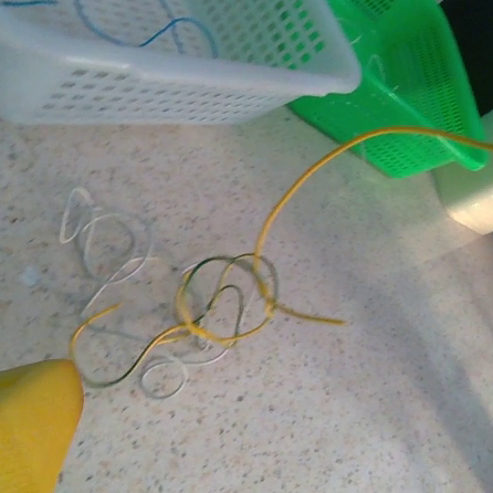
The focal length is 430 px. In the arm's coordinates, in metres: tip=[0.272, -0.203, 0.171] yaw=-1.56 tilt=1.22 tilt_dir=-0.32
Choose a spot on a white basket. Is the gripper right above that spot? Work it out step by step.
White basket: at (51, 52)
Going straight down, the gripper lands at: (62, 457)
Error right in the picture ≈ -0.072 m
Error up in the picture ≈ 0.116 m
Picture right, in the arm's axes = (cos(yaw), sin(yaw)) = (cos(-1.56), sin(-1.56)) = (0.011, -1.000)
Picture up, in the arm's axes = (-sin(yaw), cos(yaw)) = (1.000, 0.011)
Move = error right × picture right + error up × picture up = -0.072 × (0.011, -1.000) + 0.116 × (1.000, 0.011) = (0.115, 0.073) m
New position = tip + move = (0.272, -0.203) + (0.115, 0.073) = (0.387, -0.130) m
Length of the move = √(0.115² + 0.073²) = 0.136 m
Lined up (within 0.02 m)? 0.136 ≥ 0.02, so no
